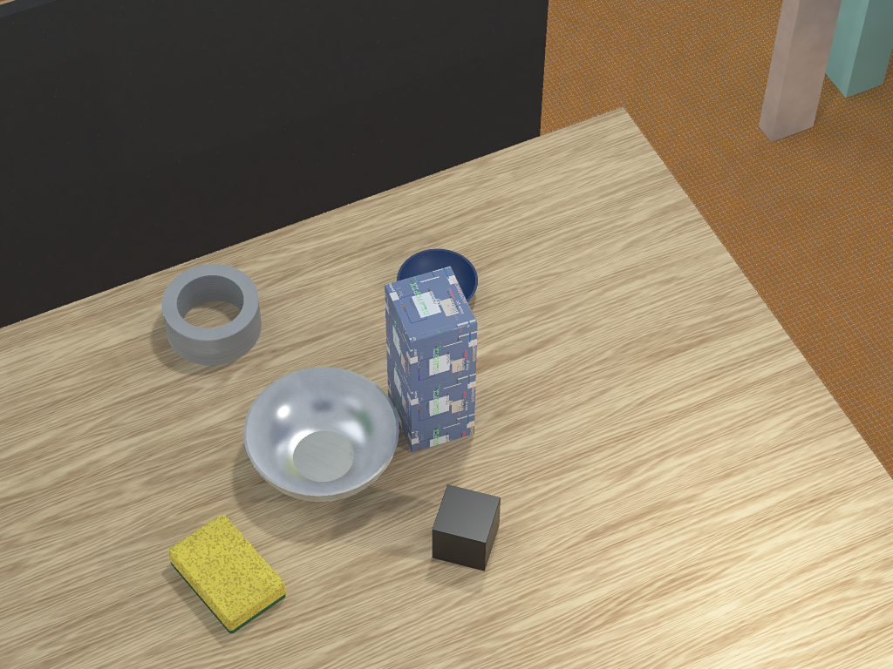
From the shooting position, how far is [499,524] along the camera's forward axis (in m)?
2.12

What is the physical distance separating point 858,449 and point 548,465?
0.34 metres

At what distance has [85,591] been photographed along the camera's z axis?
207.3 centimetres

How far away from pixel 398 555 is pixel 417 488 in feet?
0.28

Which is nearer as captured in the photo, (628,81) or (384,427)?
(384,427)

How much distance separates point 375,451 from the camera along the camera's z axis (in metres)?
2.16

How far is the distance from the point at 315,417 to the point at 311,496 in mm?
139

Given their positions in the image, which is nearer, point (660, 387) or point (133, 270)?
point (660, 387)

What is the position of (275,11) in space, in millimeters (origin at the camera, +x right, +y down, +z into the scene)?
(-209, -393, 2416)

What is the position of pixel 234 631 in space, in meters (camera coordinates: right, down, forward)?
(-0.219, 0.307, 2.042)

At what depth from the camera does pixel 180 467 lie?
7.105 feet

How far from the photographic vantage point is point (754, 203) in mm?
3642

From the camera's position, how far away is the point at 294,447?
2.18 meters

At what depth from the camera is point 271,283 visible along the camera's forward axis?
2.32m

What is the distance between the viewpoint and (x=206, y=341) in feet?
7.25

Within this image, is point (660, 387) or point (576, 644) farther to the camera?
point (660, 387)

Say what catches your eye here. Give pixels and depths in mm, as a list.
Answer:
- box (431, 358): 2050 mm
- sponge (227, 573): 2054 mm

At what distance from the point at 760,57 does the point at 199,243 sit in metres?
1.57
